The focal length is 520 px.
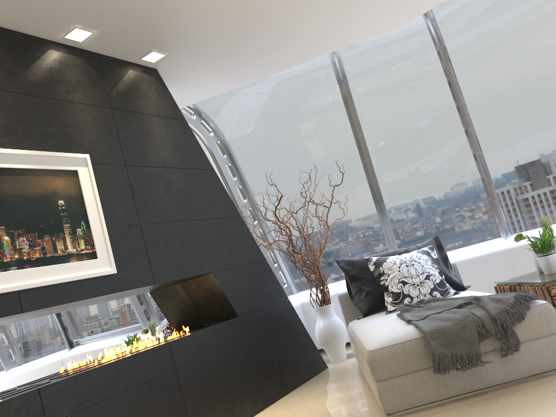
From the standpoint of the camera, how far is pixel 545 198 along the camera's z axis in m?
5.71

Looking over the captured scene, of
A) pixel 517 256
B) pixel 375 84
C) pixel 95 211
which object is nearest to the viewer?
pixel 95 211

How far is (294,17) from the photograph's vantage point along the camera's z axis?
13.4ft

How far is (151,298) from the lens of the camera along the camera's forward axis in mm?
4015

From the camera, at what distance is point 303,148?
6.27 meters

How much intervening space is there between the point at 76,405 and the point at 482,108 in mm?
4974

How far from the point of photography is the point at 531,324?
9.98 ft

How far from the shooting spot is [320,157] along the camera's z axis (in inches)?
246

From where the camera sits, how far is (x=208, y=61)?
175 inches

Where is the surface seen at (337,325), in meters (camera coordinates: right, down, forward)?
(0.61, 1.20, 5.29)

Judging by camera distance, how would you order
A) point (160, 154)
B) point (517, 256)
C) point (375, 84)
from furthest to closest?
point (375, 84) → point (517, 256) → point (160, 154)

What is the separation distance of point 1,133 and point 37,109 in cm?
32

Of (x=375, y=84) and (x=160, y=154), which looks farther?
(x=375, y=84)

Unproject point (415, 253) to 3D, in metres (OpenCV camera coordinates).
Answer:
(1.20, 0.39, 4.53)

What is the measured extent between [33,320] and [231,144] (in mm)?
3639

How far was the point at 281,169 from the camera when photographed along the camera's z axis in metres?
6.37

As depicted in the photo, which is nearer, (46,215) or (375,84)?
(46,215)

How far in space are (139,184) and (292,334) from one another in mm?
2024

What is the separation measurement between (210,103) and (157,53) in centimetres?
201

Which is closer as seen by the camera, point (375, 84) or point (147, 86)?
point (147, 86)

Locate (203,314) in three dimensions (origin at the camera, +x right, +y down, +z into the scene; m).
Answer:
(-0.62, 0.89, 4.36)

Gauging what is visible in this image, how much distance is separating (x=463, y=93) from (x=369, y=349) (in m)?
3.76

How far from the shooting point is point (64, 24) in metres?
3.36
